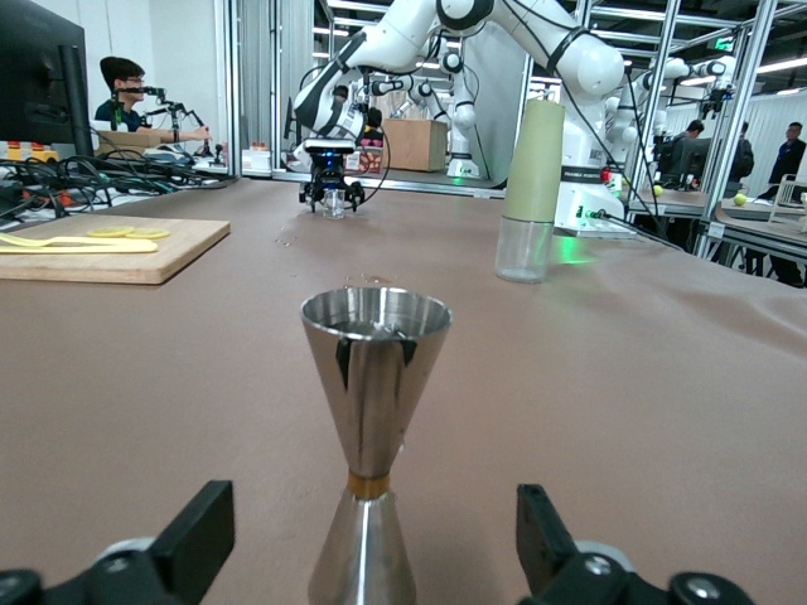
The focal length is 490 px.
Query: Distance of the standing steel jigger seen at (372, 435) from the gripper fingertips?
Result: About 2.2 centimeters.
